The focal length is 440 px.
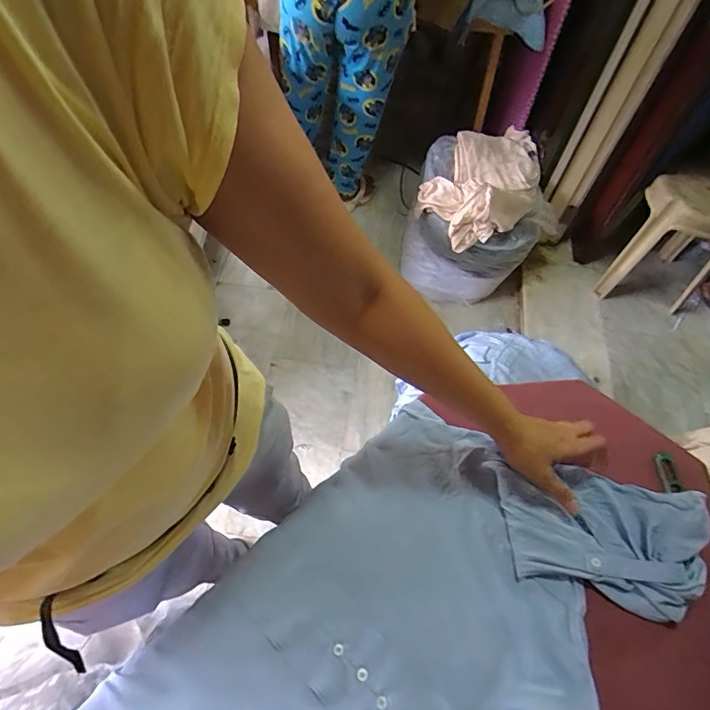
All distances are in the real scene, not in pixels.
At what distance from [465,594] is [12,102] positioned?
538 millimetres

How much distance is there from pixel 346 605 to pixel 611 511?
0.327 m

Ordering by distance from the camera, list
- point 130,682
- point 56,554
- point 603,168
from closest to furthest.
1. point 56,554
2. point 130,682
3. point 603,168

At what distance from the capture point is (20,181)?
0.593 ft

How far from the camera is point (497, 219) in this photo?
143.0 cm

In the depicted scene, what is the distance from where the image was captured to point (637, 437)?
58.4 centimetres

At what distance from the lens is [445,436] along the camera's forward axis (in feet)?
1.907

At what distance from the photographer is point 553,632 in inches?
18.14

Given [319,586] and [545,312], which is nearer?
[319,586]

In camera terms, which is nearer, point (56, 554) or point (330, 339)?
point (56, 554)

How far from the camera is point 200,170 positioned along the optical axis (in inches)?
9.27

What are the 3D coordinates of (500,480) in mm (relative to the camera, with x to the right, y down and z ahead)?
(177, 152, 532)

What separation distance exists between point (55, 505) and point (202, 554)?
583mm

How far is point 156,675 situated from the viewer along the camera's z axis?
0.452m

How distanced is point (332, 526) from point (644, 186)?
1.540 meters

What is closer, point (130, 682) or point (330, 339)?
point (130, 682)

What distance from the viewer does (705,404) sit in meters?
1.448

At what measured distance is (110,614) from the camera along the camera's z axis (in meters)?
0.547

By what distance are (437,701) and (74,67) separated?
55.5 cm

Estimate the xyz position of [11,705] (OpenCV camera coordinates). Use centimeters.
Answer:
(-57.5, 58.7, 76.2)

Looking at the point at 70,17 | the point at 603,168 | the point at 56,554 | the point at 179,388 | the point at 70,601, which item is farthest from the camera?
the point at 603,168

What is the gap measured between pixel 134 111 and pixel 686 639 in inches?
26.24

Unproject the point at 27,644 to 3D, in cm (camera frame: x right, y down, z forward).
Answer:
(-56.3, 49.7, 78.1)
